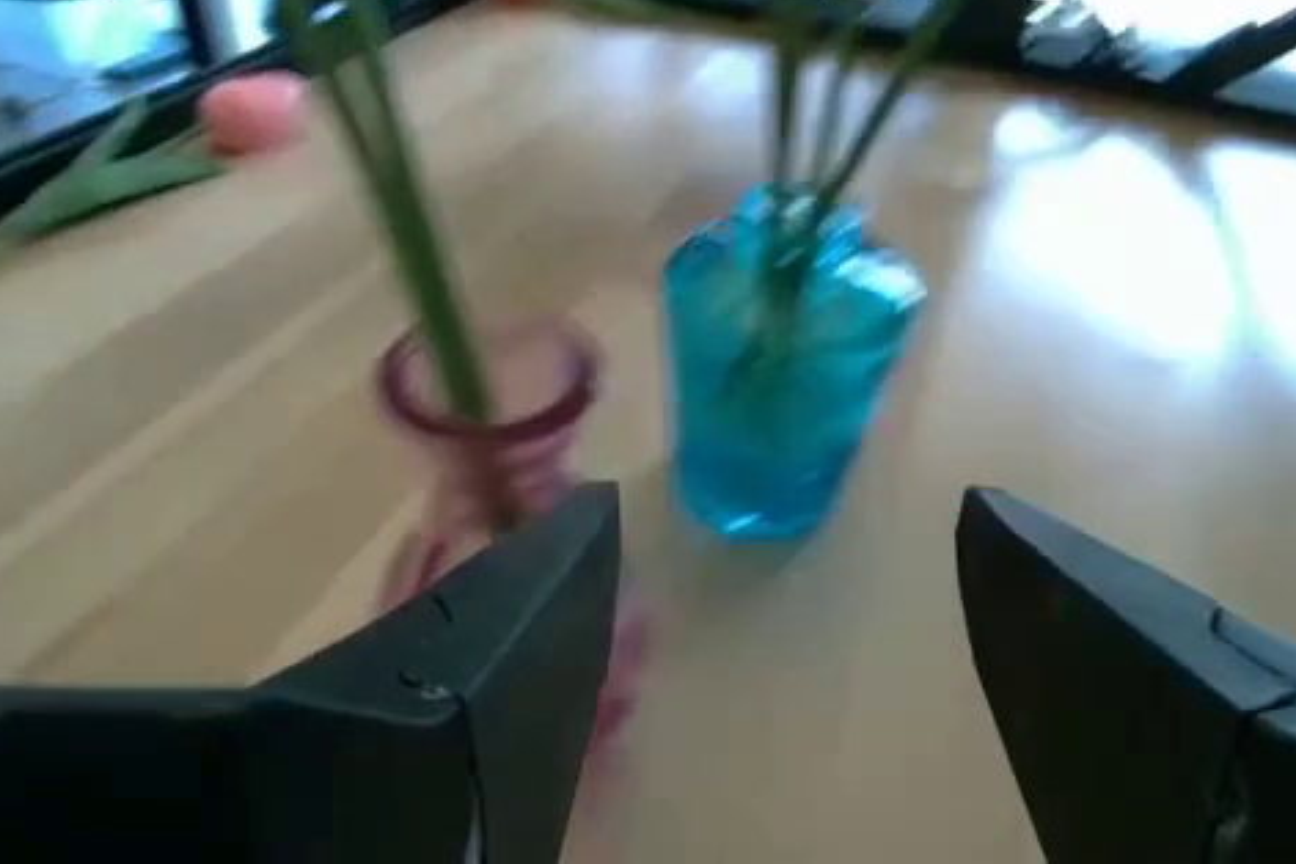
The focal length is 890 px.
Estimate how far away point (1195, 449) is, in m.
0.333
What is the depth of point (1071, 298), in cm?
40.7
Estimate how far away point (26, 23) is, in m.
2.762
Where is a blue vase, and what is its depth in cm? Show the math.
Pixel: (780, 378)
Endpoints: (666, 319), (873, 410)
Span in the image = √((873 - 666)² + (410 - 319)²) = 226 px
True span ≈ 6.4 cm
Depth = focal length × true span / span in the image = 890 × 6.4 / 226 = 25.2 cm
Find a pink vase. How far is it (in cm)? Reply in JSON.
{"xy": [504, 477], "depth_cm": 16.8}
